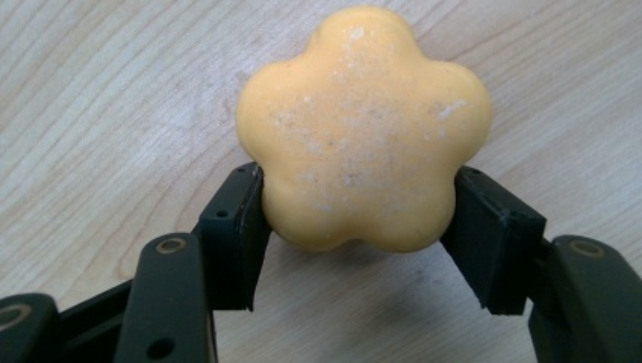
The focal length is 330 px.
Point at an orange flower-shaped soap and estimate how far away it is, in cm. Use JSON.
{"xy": [364, 117], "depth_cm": 7.1}
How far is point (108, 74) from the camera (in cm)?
11.2
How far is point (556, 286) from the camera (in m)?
0.06
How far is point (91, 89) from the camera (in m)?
0.11
